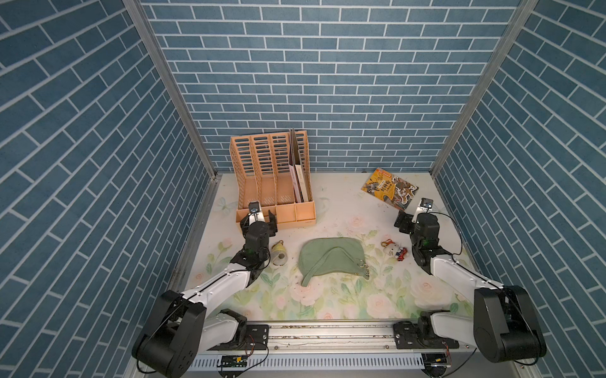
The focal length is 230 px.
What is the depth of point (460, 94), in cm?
94.7
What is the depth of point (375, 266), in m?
0.91
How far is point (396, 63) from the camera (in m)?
0.85
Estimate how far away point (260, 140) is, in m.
1.02
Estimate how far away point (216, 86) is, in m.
0.91
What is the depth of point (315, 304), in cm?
82.3
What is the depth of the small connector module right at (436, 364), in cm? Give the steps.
Physical size ~ 6.8 cm
Endpoints: (424, 364), (447, 364)
Size in pixels = 447 - 424 = 23 px
Distance = focal length * physical size / size in pixels = 230 * 6.8 / 23 = 68.0 cm
